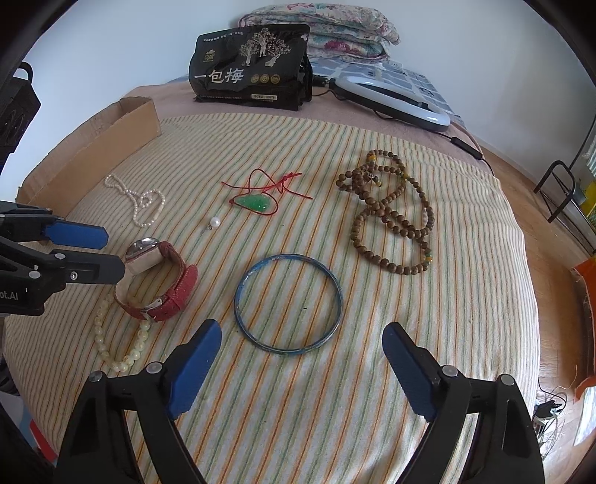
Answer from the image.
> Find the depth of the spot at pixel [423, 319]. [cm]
14.1 cm
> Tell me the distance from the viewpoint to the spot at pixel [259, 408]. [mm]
110 mm
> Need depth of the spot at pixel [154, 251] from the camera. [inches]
5.6 in
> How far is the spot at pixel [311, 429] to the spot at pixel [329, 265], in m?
0.109 m
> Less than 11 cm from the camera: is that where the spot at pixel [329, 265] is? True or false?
False
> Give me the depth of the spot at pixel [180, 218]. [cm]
17.7 cm
